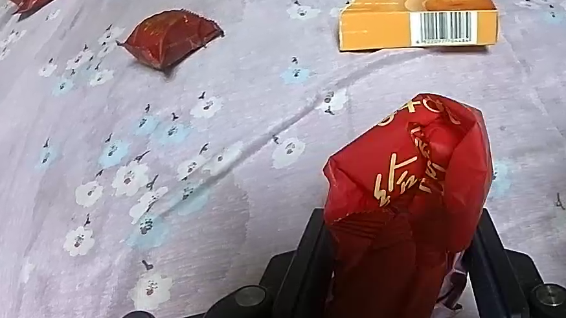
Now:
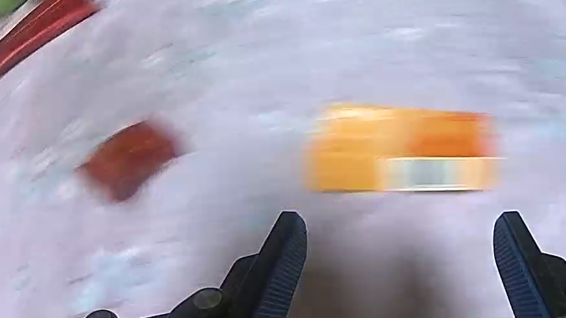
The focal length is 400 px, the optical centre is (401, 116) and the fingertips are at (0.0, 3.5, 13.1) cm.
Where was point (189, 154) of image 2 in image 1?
[223, 37]
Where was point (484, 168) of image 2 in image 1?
[495, 22]
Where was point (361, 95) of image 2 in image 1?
out of view
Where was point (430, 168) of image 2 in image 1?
[445, 22]
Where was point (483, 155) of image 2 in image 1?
[493, 10]
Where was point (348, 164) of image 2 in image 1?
[368, 24]
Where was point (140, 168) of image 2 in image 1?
[176, 46]
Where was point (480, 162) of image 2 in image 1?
[491, 16]
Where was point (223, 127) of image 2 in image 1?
[254, 18]
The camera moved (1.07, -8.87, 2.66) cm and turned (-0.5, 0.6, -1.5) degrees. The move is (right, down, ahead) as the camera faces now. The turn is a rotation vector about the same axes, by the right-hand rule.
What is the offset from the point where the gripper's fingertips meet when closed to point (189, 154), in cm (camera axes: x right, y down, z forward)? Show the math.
Match in image 1: (223, 37)
Lens distortion: too large to triangulate
Depth ≈ 23.8 cm
Right of the camera ≈ -14.1 cm
Down from the camera ≈ 2.5 cm
Offset = (right, down, depth) - fingertips = (-14.1, 2.5, 23.8) - (0.0, 3.5, 13.1) = (-14.1, -1.0, 10.7) cm
Would closing now pinch that exact spot? no
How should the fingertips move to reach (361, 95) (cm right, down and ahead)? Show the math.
Match in image 1: out of view, so can't triangulate
Depth ≈ 28.8 cm
Right of the camera = (x - centre x) * depth / focal length = (361 - 401) * 28.8 / 400 = -2.9 cm
Down from the camera = (y - centre y) * depth / focal length = (95 - 116) * 28.8 / 400 = -1.5 cm
Offset = (right, down, depth) - fingertips = (-2.9, -1.5, 28.8) - (0.0, 3.5, 13.1) = (-2.9, -5.0, 15.7) cm
Would closing now pinch that exact spot? no
